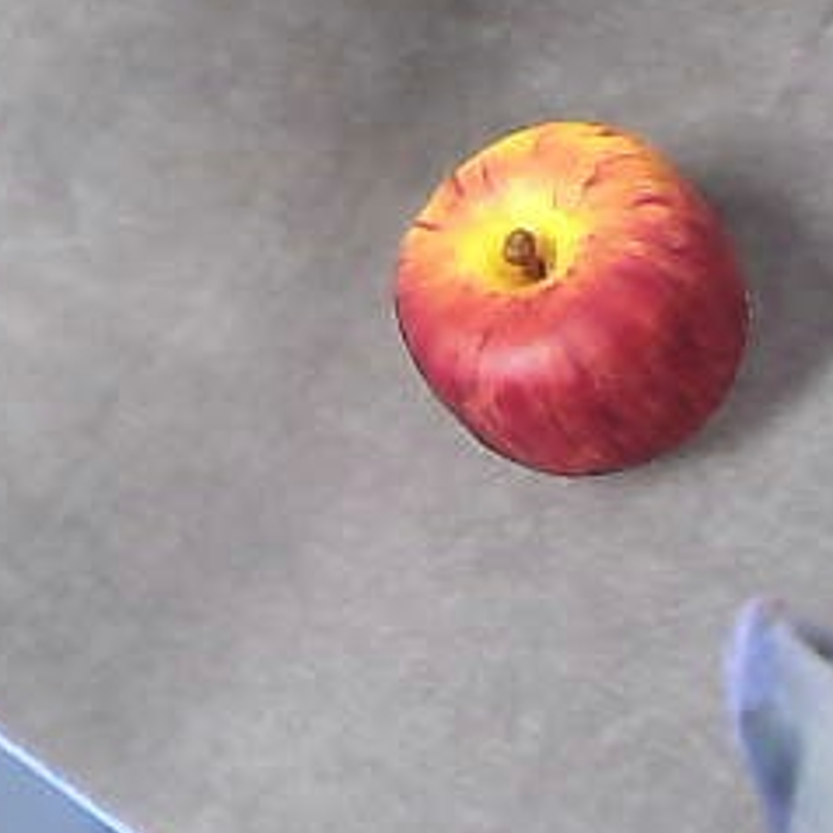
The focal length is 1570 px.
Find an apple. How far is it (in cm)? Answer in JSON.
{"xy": [568, 285], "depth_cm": 31.4}
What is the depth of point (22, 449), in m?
0.43
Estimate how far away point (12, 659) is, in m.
0.41
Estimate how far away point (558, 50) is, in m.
0.41
